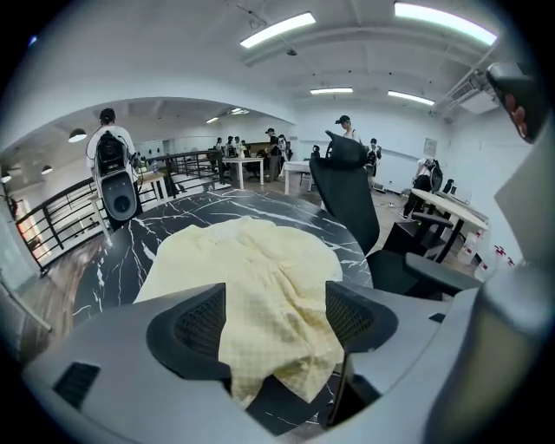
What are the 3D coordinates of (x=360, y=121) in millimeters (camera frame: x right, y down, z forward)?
(3298, -3933, 3991)

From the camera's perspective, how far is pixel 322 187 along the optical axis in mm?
518

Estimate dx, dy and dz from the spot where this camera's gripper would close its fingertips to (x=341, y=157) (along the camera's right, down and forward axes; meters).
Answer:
(0.295, -0.353, 0.446)

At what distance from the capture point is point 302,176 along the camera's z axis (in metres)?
4.691

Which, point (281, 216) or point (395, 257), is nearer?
point (281, 216)

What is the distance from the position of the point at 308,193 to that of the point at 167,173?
355.6 cm

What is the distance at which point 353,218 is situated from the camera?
60.1 centimetres

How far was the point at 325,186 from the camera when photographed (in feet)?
1.739

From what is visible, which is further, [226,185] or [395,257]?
[226,185]

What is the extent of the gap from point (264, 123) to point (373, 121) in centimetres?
482.4

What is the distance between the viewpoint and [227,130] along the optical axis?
19.361ft

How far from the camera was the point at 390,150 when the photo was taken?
3816 millimetres

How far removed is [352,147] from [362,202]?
30.0 centimetres

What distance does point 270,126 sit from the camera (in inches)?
215.48

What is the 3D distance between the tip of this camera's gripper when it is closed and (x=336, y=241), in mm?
275

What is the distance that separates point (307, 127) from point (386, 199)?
4574mm

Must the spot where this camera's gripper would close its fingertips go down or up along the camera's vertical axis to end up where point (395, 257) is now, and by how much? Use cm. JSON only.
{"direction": "down", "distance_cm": 19.0}

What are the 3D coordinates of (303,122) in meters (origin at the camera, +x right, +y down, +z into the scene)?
(1.234, -4.580, 5.271)

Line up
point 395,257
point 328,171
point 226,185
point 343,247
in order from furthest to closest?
1. point 226,185
2. point 395,257
3. point 328,171
4. point 343,247

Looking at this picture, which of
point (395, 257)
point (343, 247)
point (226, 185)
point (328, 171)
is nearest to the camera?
point (343, 247)

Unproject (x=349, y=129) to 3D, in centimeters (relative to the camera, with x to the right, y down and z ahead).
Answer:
(140.7, -178.8, 209.7)

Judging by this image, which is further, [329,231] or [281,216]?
[281,216]

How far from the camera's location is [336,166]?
57.8 centimetres

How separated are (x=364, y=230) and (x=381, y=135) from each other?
5824 millimetres

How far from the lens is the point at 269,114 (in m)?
4.042

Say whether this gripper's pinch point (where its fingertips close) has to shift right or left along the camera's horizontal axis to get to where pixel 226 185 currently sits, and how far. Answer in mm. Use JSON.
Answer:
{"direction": "left", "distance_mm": 1545}

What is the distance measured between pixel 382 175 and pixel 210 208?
6249 mm
